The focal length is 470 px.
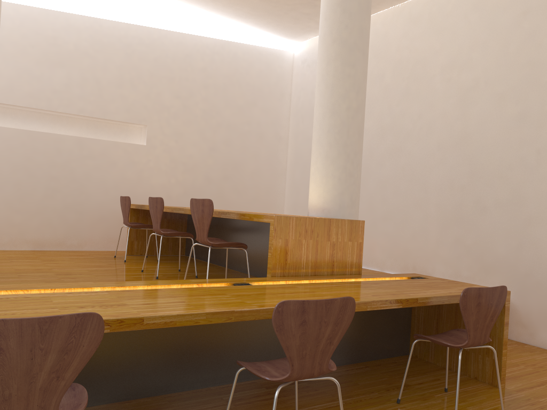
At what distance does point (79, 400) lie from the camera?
1458 millimetres

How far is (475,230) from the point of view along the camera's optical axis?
4.58 metres

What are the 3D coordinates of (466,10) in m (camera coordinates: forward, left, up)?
(4.81, -1.96, 1.98)

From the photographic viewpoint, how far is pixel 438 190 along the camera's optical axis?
16.3ft

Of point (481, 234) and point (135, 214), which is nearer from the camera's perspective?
point (481, 234)

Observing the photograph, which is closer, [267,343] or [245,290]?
[245,290]

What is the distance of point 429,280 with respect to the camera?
10.7 feet

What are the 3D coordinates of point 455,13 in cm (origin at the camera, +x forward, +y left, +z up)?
(492, -189, 199)

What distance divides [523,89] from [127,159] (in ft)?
14.8

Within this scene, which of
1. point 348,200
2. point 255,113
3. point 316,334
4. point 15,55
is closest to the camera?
point 316,334

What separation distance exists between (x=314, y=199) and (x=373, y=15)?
3254mm

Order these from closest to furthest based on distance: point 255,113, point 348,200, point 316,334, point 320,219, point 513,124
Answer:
point 316,334 < point 320,219 < point 348,200 < point 513,124 < point 255,113

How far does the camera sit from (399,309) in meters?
3.47

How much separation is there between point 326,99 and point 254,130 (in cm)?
328

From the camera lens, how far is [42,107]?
5.51 metres

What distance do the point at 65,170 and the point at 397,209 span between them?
394 centimetres

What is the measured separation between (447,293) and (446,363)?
1.43ft

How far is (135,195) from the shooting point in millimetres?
6115

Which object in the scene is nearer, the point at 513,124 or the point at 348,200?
the point at 348,200

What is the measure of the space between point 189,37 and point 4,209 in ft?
10.5

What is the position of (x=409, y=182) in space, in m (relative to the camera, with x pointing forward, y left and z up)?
(5.30, -1.53, 0.25)

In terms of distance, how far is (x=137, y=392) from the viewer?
7.99 ft

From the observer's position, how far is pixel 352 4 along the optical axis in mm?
3812
